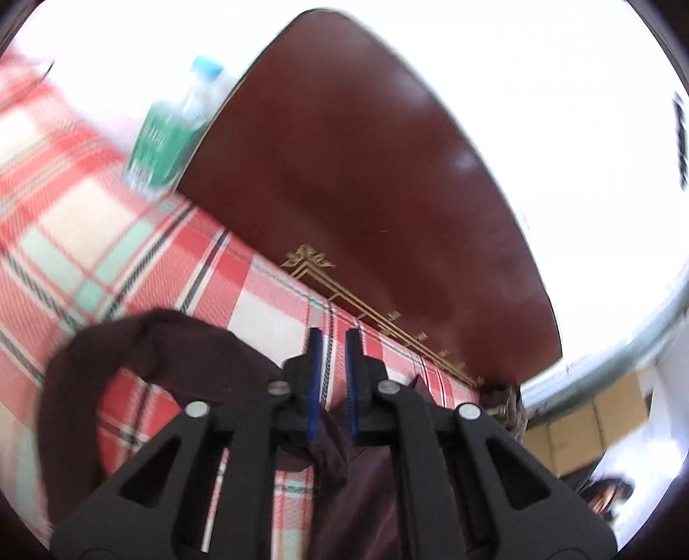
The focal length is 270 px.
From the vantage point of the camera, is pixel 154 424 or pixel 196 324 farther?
pixel 196 324

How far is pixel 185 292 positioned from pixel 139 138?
155mm

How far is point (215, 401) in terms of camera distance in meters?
0.16

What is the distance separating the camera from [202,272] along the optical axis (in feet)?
0.69

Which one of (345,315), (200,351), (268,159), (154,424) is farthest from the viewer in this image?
(345,315)

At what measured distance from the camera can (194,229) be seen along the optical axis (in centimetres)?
22.8

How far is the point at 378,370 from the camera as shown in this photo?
93 mm

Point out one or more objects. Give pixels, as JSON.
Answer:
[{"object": "dark red wooden headboard", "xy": [366, 172]}, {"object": "green label", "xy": [172, 129]}]

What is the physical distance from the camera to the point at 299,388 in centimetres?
8.1

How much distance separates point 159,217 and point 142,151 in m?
0.07

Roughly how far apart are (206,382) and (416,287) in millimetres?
264

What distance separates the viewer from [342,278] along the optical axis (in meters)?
0.31

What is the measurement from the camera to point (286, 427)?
68mm

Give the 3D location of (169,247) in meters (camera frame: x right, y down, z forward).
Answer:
(-0.145, -0.023, 0.196)

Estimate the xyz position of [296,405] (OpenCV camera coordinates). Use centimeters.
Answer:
(-1.2, 4.1, 7.6)

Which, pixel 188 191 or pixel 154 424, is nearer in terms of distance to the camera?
pixel 154 424

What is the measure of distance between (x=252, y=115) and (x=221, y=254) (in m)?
0.14

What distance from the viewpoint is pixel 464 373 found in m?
0.45
